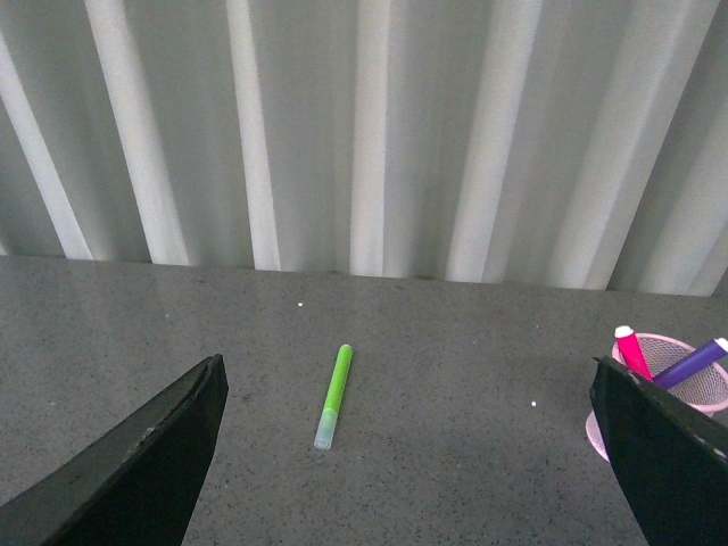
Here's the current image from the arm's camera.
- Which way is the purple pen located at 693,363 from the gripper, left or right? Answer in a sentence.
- In this image, the purple pen located at 693,363 sits on the gripper's right.
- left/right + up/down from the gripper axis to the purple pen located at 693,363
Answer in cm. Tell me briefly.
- Move 25 centimetres right and 17 centimetres down.
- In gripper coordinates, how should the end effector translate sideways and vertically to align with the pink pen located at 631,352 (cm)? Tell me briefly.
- Move 21 centimetres right and 17 centimetres down.
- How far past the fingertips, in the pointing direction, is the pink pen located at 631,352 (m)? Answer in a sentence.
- The remaining forward travel before the fingers are even with the pink pen located at 631,352 is 0.22 metres.
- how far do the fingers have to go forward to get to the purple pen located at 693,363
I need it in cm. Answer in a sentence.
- The purple pen located at 693,363 lies ahead of the gripper tips, along the gripper axis, by 20 centimetres.
